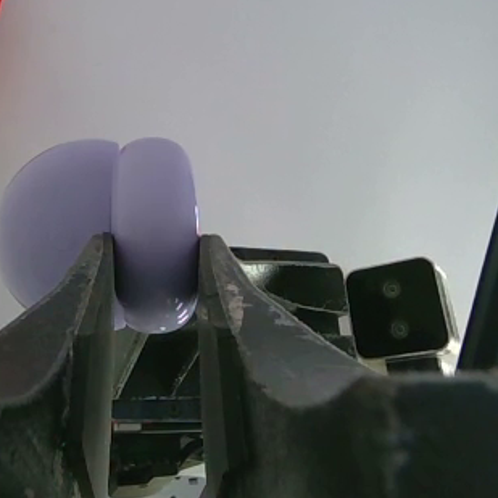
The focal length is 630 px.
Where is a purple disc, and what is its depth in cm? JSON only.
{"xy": [153, 190], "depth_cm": 13.9}
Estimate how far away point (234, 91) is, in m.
0.836
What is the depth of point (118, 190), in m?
0.142
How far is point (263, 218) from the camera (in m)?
0.901
